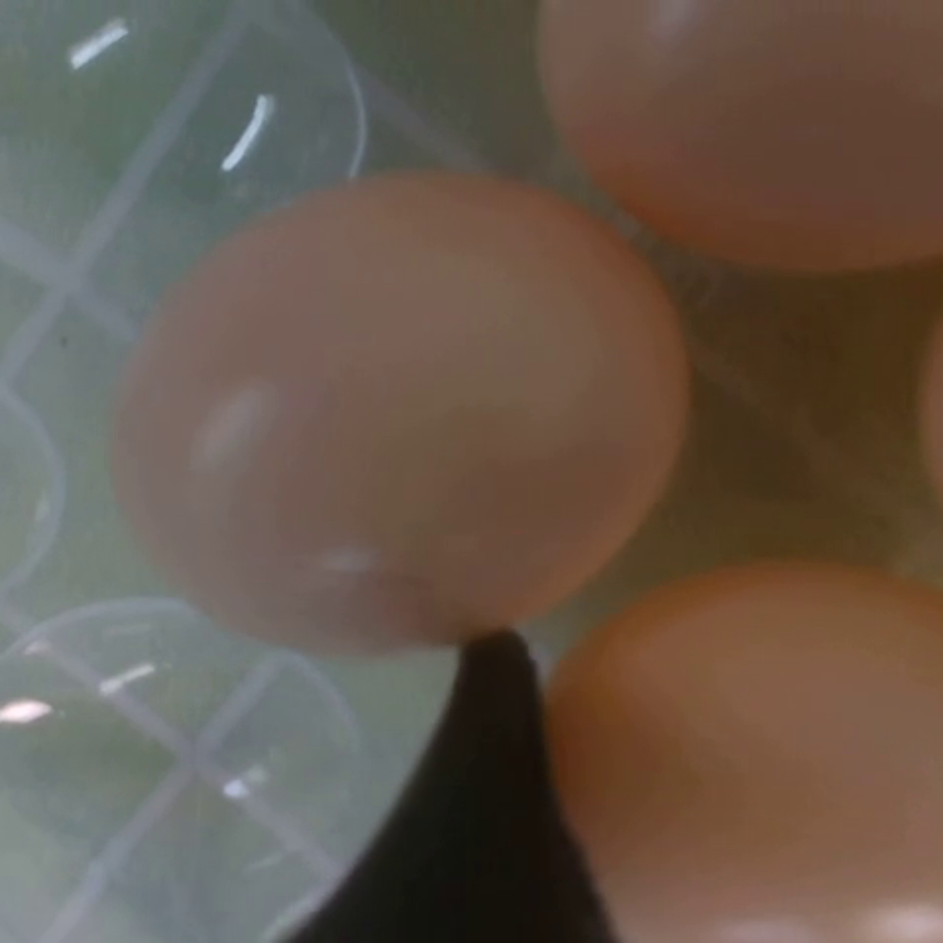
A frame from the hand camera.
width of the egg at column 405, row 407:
6 centimeters.
